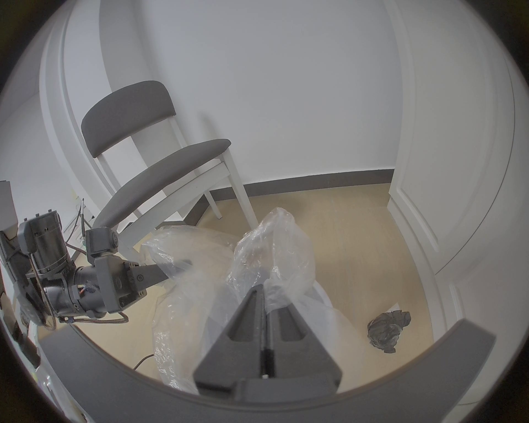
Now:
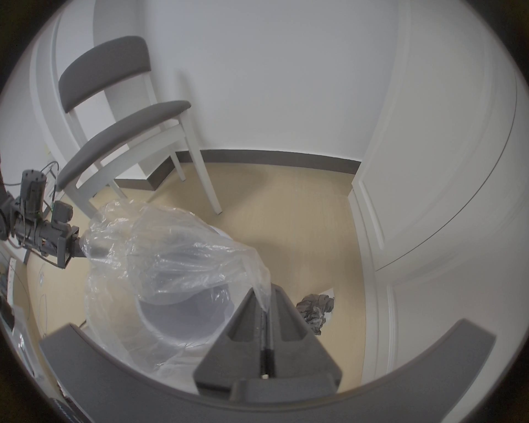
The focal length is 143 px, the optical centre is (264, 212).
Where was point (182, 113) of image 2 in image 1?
[225, 151]
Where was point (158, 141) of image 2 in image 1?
[204, 181]
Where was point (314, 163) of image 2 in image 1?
[346, 180]
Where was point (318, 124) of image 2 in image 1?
[343, 142]
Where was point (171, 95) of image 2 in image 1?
[198, 137]
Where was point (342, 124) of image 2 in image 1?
[365, 137]
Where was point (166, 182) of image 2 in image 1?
[202, 221]
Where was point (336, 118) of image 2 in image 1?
[358, 132]
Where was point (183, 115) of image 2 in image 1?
[226, 153]
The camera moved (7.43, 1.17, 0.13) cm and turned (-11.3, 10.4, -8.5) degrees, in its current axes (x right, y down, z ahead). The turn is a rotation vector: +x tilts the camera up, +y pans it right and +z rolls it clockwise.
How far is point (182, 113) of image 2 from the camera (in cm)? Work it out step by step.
Match in image 1: (225, 151)
Lens distortion: too large to triangulate
Estimated depth ~ 27.9 cm
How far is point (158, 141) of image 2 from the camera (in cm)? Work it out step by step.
Match in image 1: (204, 181)
Lens distortion: too large to triangulate
Estimated depth ~ 27.8 cm
